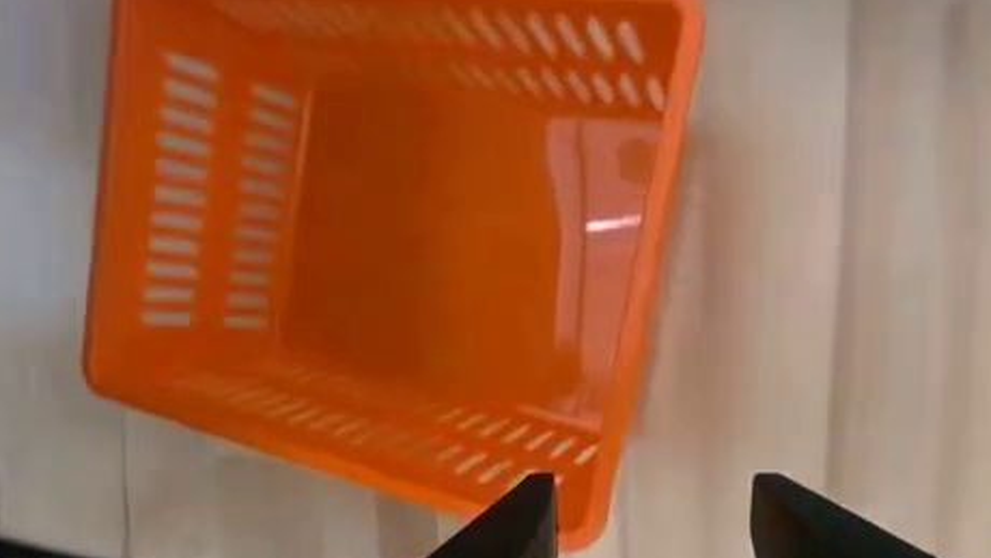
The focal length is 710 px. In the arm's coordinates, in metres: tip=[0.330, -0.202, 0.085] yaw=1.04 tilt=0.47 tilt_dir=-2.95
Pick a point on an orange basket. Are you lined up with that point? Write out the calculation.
Orange basket: at (391, 160)
Where the gripper would land: (741, 439)
Gap right in the picture ≈ -0.111 m
Gap up in the picture ≈ 0.087 m
Picture right, in the arm's axes = (cos(yaw), sin(yaw)) = (cos(1.04), sin(1.04)) = (0.506, 0.862)
Picture up, in the arm's axes = (-sin(yaw), cos(yaw)) = (-0.862, 0.506)
Move = gap right × picture right + gap up × picture up = -0.111 × (0.506, 0.862) + 0.087 × (-0.862, 0.506) = (-0.131, -0.052) m
New position = tip + move = (0.330, -0.202) + (-0.131, -0.052) = (0.199, -0.254) m
Length of the move = √((-0.131)² + (-0.052)²) = 0.141 m
Lined up (within 0.02 m)? 0.141 ≥ 0.02, so no
